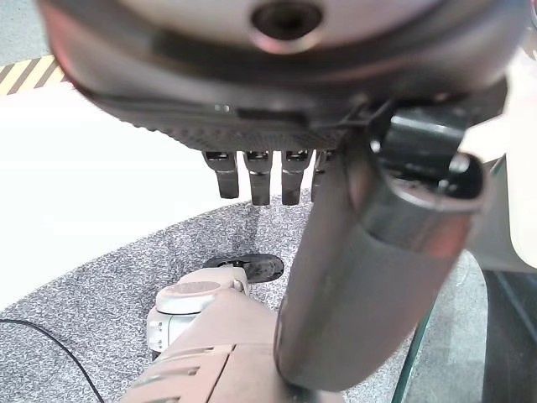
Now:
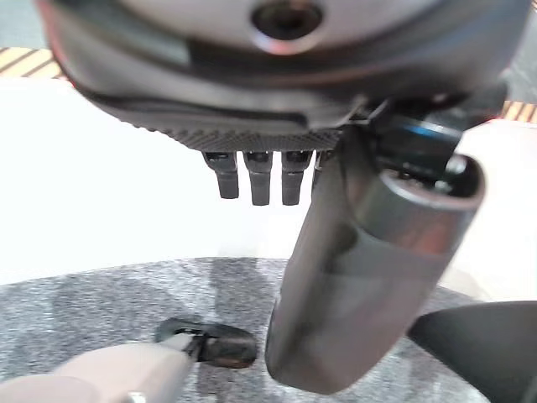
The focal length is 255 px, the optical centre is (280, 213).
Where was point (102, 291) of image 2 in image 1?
[151, 253]
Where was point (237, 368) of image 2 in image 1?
[272, 281]
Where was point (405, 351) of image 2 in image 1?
hidden
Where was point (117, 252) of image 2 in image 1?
[150, 221]
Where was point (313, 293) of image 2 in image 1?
on the gripper
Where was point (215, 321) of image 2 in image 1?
[245, 253]
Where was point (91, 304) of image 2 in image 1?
[146, 264]
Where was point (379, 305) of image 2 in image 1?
on the gripper
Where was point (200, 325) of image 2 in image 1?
[234, 257]
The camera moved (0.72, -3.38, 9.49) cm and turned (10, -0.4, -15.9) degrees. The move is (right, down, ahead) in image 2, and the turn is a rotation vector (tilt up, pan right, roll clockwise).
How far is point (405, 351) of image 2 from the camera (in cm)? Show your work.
Match in image 1: hidden, so can't triangulate
Depth ≈ 54.4 cm
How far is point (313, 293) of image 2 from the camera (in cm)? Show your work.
Match in image 1: it moves with the camera, so can't triangulate
Depth ≈ 6.5 cm
